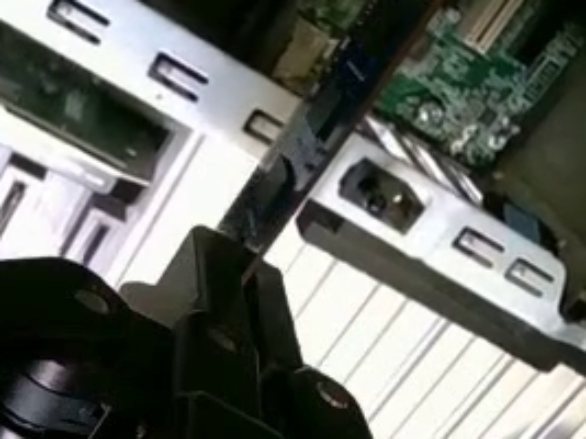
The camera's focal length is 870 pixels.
A string stretched from the ram at (332,91) to the spot at (91,119) would measure 6.2 inches.
The ram at (332,91) is at a depth of 5.9 inches.
Of the spot at (91,244) and the spot at (91,119), the one nearer the lens is the spot at (91,119).
Measured in 3D, the distance from the spot at (185,372) to the spot at (576,132) is 10.1 inches.
The distance between the lens and the spot at (576,132) is 12.9 inches.
In this image, the depth of the spot at (185,372) is roughly 4.1 inches.
The 3D distance between the spot at (339,367) and the spot at (121,411) comes to 12.2 inches.
The scene depth at the spot at (303,404) is 4.6 inches.
